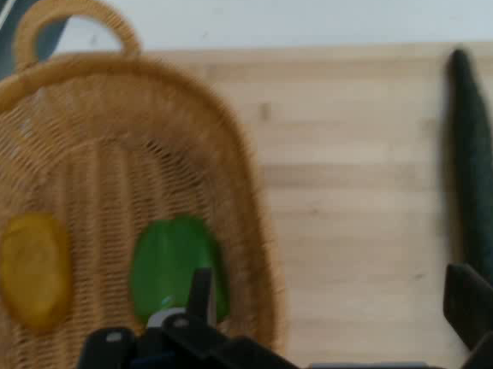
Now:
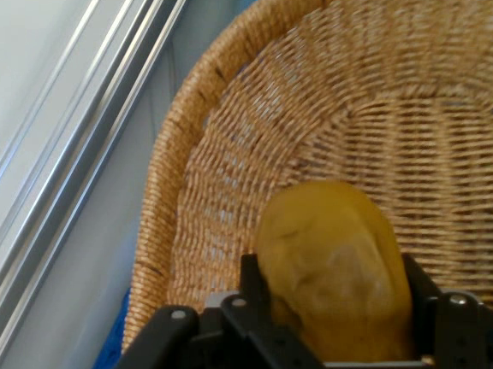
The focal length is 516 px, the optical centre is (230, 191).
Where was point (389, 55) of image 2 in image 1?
[87, 118]
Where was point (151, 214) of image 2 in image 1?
out of view
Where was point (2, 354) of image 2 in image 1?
out of view
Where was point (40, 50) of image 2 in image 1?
out of view
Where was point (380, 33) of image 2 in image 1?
[78, 105]
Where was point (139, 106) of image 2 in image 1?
out of view
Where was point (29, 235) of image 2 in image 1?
out of view
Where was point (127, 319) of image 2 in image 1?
out of view
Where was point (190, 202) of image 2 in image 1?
out of view
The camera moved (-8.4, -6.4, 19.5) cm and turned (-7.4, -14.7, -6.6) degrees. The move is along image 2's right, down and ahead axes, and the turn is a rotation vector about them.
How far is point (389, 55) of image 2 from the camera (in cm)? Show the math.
Match in image 1: (87, 118)
Lens distortion: small
With the camera's turn undone = (87, 118) rotated by (7.4, 14.7, 6.6) degrees = (234, 44)
Shift in x = 234 - 389 = -155 px
Pixels from centre = 234 - 230 = 4 px
Depth = (focal length · move right - pixels from centre · move ahead) / shift = (516 · (-8.4) - 4 · 19.5) / (-155) = (-4334.4 - 78) / (-155) = -4412.4 / (-155) = 28.5 cm
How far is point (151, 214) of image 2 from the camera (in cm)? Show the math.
Match in image 1: out of view, so can't triangulate
Depth by eye ≈ 24.1 cm
